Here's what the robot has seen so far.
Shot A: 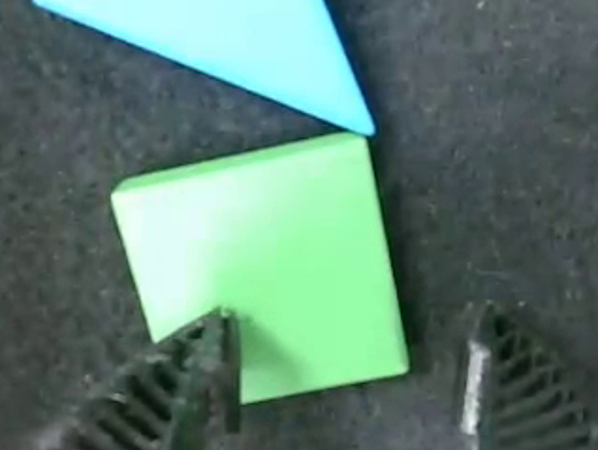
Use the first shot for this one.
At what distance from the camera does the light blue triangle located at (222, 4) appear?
109 millimetres
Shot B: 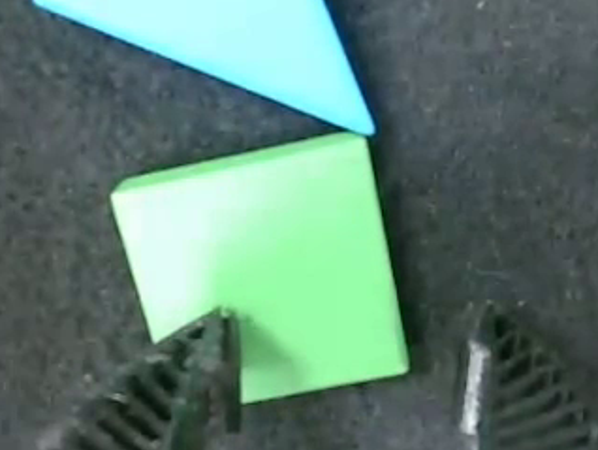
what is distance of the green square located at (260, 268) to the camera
118 millimetres
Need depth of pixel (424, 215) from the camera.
125 millimetres
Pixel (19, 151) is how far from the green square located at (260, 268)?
39 millimetres
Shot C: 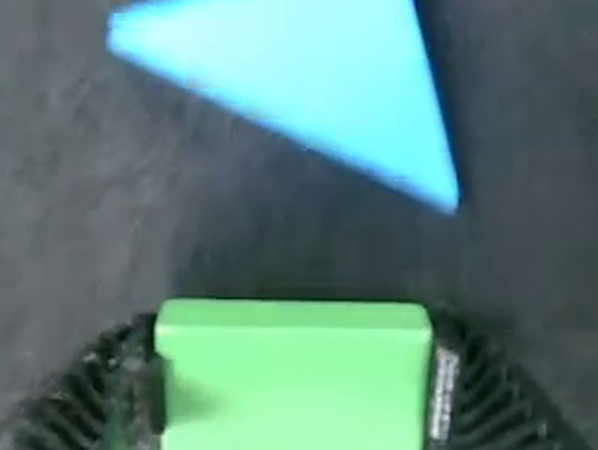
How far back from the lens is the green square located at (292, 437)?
123 millimetres
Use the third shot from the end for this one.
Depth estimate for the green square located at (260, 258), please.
118 millimetres
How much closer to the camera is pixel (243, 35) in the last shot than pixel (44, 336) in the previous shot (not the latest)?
29 millimetres
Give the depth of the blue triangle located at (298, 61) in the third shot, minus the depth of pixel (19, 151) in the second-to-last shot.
-21 millimetres
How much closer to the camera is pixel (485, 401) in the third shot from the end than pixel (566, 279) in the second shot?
21 millimetres
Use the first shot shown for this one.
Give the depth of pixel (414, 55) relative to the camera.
120 millimetres
